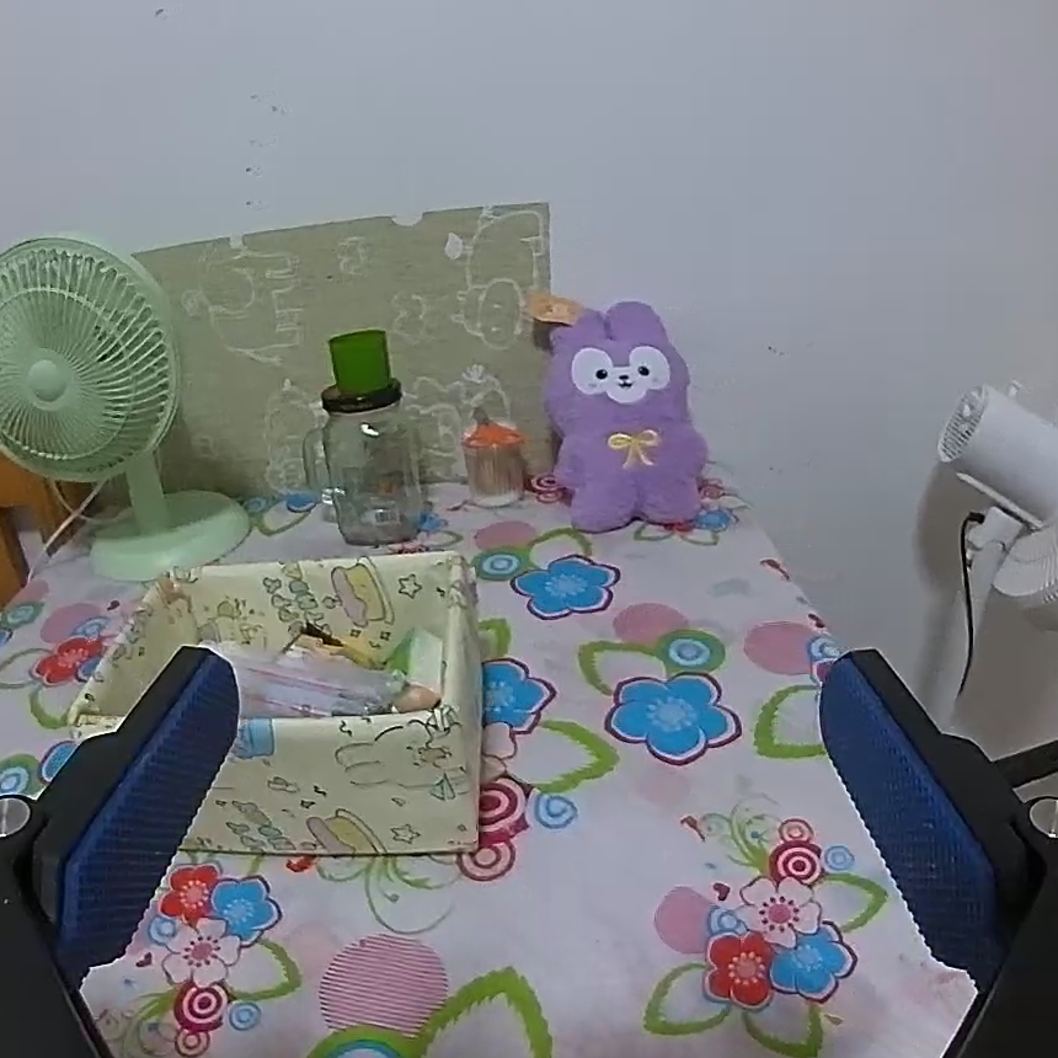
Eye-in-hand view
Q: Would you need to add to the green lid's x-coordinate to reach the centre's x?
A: Yes.
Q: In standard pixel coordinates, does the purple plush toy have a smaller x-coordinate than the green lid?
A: No.
